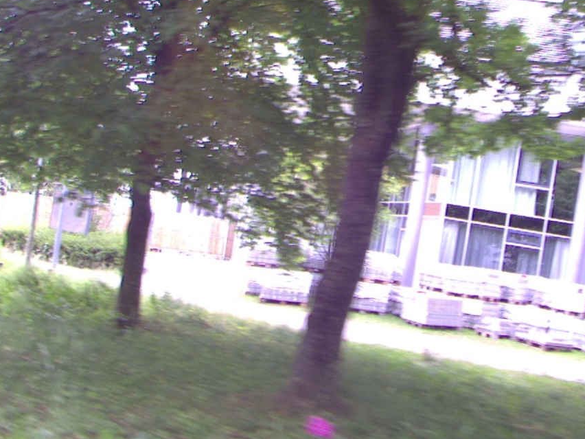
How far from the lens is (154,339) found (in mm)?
8157

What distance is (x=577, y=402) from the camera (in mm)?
7807

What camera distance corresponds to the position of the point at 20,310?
8.16 m

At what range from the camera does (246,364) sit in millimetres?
7525

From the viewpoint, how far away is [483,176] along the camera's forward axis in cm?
2239

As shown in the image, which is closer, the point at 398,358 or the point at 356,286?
the point at 356,286

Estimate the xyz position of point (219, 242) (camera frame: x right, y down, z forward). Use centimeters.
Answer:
(-393, 126, 3908)

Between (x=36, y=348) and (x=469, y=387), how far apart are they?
4.78 m

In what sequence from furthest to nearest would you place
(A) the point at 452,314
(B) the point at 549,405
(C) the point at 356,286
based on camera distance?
1. (A) the point at 452,314
2. (B) the point at 549,405
3. (C) the point at 356,286

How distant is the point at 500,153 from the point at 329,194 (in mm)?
2591

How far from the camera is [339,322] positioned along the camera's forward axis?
5.34m

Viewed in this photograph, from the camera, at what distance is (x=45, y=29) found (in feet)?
21.1

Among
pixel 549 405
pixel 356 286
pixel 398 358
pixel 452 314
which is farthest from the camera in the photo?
pixel 452 314

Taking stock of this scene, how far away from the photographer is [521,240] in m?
21.8

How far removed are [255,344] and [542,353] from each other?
7.59 meters

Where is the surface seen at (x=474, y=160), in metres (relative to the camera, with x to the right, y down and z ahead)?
(2.87, -0.90, 10.45)

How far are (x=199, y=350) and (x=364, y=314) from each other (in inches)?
387

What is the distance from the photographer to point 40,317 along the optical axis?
27.0ft

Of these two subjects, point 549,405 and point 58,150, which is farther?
point 58,150

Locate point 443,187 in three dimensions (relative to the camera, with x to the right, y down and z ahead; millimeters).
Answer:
(5216, -1095, 22940)

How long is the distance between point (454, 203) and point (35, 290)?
15.4m

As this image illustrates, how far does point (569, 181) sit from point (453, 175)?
883cm

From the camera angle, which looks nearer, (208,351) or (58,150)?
(208,351)
